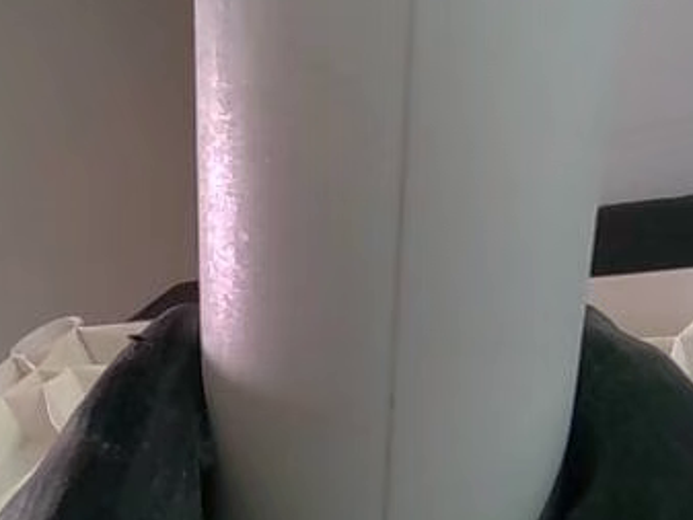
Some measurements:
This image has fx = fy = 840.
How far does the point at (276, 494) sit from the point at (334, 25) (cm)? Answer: 3.7 cm
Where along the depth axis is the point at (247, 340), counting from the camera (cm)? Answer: 6.7 cm
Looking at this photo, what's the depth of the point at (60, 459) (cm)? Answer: 6.4 cm
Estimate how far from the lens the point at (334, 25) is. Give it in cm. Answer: 6.0 cm
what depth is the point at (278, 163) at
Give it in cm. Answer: 6.4 cm
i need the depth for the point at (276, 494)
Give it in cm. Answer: 6.8 cm
